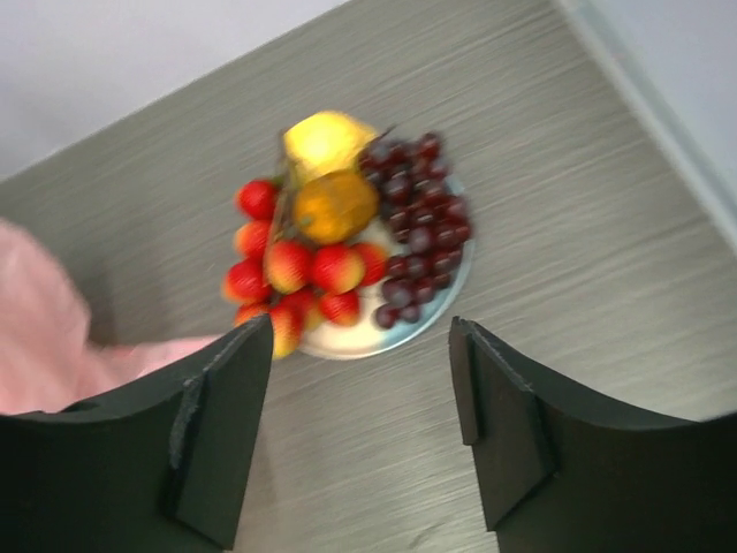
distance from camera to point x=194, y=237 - 18.9 inches
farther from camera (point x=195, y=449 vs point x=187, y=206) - point x=187, y=206
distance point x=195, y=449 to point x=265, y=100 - 19.5 inches
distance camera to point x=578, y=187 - 14.8 inches
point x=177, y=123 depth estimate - 21.4 inches
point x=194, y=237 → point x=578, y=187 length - 14.9 inches
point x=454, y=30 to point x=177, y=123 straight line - 13.3 inches
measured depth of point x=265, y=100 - 20.2 inches
